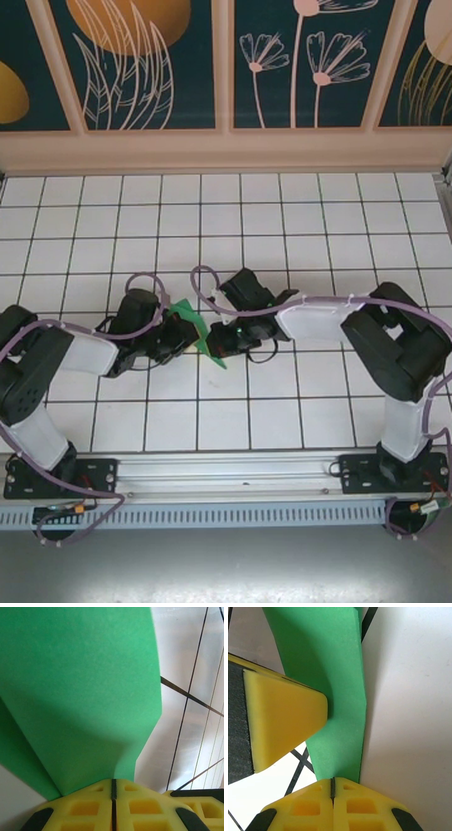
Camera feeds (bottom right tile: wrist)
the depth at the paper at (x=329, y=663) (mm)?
86 mm.

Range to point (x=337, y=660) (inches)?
3.3 in.

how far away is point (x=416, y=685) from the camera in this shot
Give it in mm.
73 mm.

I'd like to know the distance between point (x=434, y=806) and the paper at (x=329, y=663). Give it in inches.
3.0 in.

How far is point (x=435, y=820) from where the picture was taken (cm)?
7.6 cm.

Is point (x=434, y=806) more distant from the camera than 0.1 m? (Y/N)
N.

